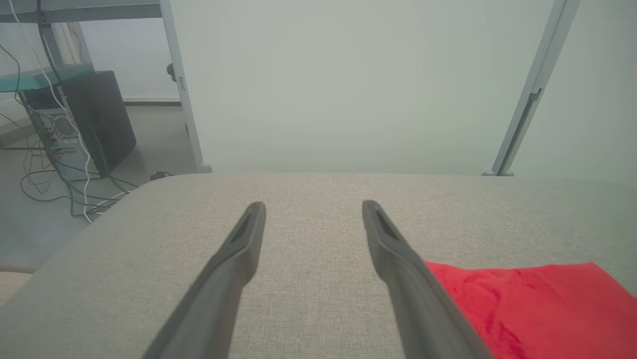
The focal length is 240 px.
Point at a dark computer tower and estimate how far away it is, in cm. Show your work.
Pixel: (89, 95)
Edge pixels: (66, 80), (97, 176)
Apparent size = √((97 - 66)² + (176 - 80)²) = 101 px
Physical size ≈ 45.6 cm
Distance from the camera = focal length × physical size / apparent size = 240 × 45.6 / 101 = 108.4 cm
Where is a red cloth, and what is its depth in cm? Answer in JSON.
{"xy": [549, 310], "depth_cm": 22.0}
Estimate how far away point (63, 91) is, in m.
0.938
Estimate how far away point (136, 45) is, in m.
2.404
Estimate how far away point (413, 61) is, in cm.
64.1
